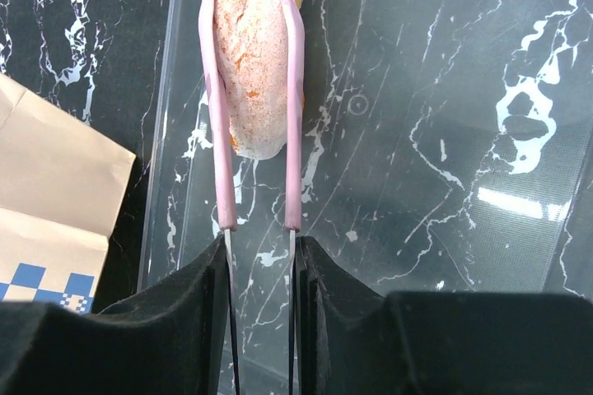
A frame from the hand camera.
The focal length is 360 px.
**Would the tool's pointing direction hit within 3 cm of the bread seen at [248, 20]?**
nope

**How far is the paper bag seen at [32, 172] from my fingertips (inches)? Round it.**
6 in

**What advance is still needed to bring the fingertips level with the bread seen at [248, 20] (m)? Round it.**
0.06 m

